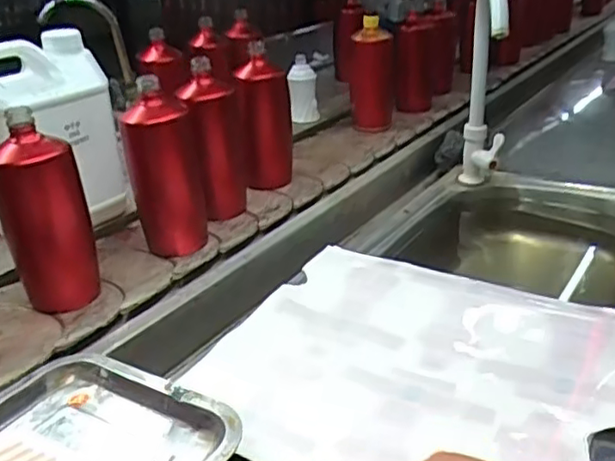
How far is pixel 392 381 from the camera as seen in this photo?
56.1cm

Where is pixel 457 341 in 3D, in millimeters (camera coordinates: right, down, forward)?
(139, 103, 600)

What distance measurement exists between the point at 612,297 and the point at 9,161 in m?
0.794

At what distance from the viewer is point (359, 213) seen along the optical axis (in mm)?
976

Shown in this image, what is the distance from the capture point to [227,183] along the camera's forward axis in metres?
0.909

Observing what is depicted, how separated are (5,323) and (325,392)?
14.18 inches

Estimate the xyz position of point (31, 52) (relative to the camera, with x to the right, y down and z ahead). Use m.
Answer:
(-0.333, -0.214, 0.796)

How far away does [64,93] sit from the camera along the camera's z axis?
788 mm

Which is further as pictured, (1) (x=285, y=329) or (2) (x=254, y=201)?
(2) (x=254, y=201)

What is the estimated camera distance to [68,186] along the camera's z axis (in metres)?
0.676

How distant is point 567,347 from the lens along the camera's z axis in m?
0.569

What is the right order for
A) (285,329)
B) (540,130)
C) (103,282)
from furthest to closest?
(540,130) > (103,282) > (285,329)

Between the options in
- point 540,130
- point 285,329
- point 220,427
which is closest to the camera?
point 220,427

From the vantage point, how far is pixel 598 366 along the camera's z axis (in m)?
0.541

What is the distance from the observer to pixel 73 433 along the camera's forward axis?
0.489 meters

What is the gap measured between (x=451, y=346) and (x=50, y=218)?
42.3cm

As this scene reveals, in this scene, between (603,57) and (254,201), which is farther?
(603,57)

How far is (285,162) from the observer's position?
40.24 inches

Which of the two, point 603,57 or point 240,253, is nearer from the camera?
point 240,253

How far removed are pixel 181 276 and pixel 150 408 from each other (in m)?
0.263

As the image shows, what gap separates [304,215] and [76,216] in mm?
311

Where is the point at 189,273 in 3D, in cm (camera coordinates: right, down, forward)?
(-13.5, 4.9, 74.9)

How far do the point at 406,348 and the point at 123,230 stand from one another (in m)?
0.449
